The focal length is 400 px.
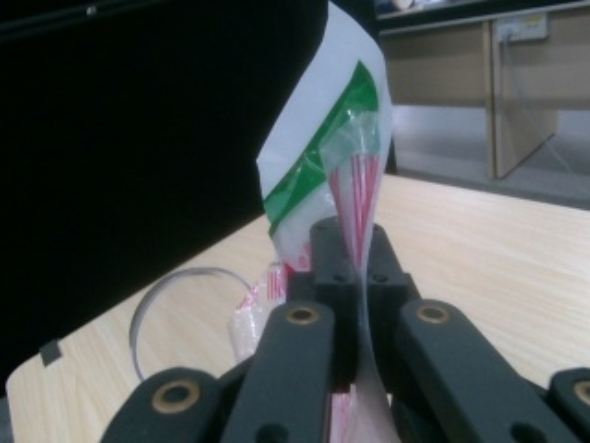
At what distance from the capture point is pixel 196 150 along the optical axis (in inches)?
42.44

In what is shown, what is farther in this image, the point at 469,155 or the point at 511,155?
the point at 469,155

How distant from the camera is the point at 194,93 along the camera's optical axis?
103.8 cm

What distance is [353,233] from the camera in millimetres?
92

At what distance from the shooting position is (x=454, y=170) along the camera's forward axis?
1.915 metres

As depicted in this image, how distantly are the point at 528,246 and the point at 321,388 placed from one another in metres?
0.450

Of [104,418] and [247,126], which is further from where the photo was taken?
[247,126]

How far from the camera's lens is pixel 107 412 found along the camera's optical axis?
1.292ft

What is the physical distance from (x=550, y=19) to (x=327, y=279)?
168.7 centimetres

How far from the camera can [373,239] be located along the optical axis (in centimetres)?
10.0

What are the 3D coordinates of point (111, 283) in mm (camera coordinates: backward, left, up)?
(-1038, 470, -158)

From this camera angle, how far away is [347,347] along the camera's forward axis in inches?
3.13

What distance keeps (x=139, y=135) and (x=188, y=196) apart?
20.1cm

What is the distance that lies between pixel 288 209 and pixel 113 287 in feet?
3.380

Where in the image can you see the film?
(356,185)

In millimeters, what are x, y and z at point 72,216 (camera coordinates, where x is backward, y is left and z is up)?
(-955, 523, 11)

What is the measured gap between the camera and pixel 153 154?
3.354 ft
